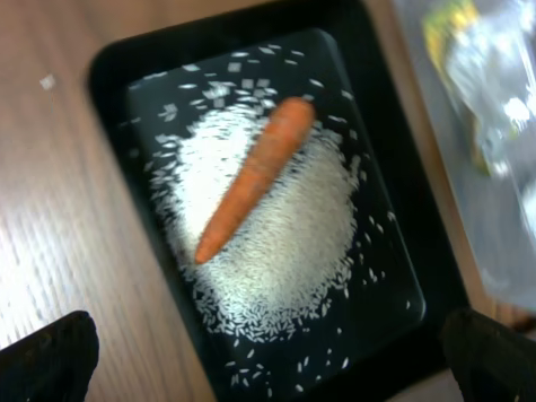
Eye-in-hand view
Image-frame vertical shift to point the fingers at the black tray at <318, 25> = up
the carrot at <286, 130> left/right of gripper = right
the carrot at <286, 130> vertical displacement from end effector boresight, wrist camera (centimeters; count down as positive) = -0.7
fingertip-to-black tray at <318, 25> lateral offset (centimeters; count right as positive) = 3.8
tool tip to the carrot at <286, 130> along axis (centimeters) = 16.4
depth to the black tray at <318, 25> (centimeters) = 27.0
